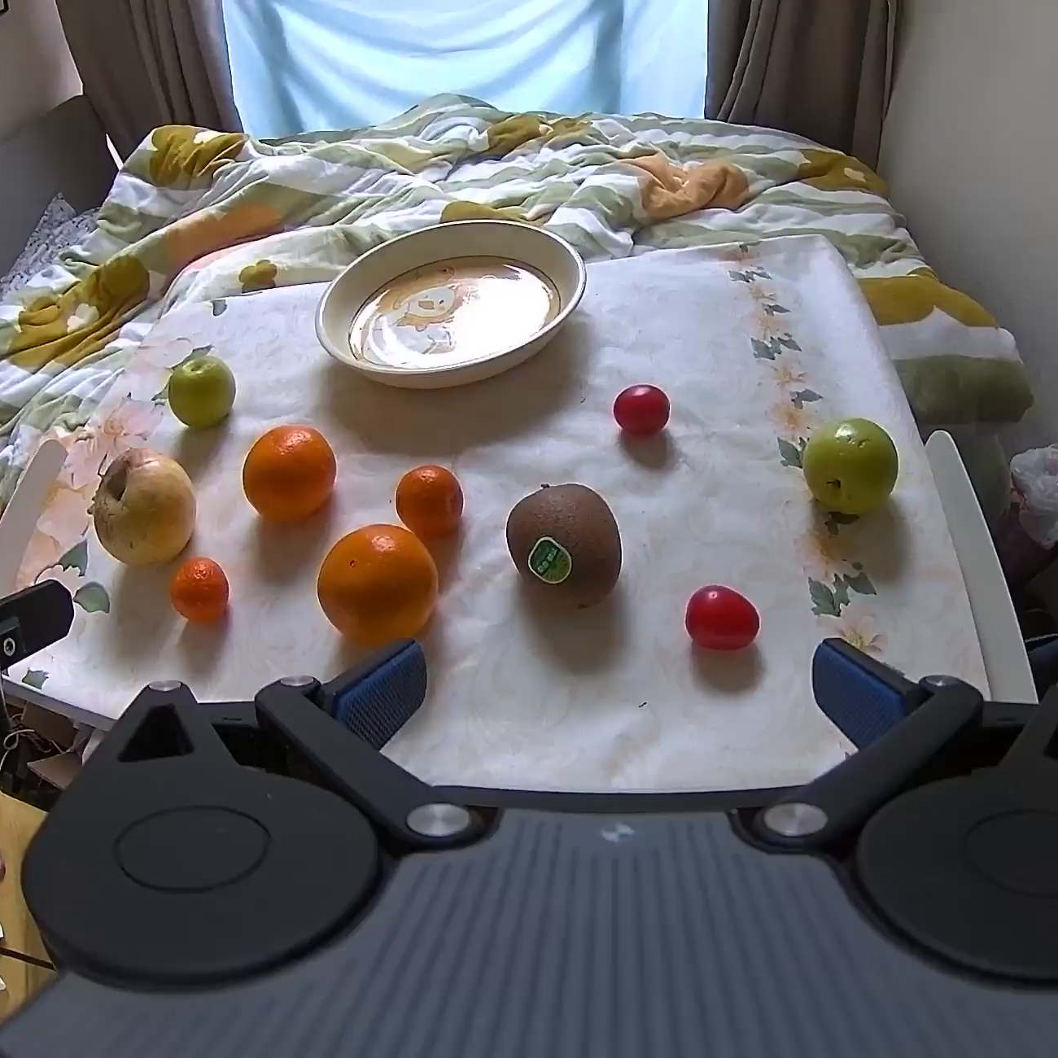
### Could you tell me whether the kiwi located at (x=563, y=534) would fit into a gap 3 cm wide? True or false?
False

